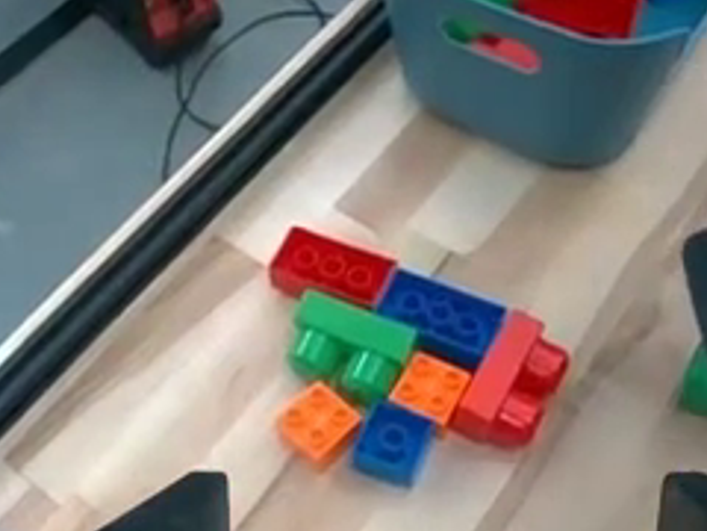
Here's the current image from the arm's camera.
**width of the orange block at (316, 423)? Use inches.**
1.4 in.

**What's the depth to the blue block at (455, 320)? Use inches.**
19.6 in.

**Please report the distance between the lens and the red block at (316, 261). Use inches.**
20.4 in.

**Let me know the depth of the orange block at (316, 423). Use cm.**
47.6 cm.

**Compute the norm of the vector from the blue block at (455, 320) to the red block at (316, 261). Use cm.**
8.2 cm.

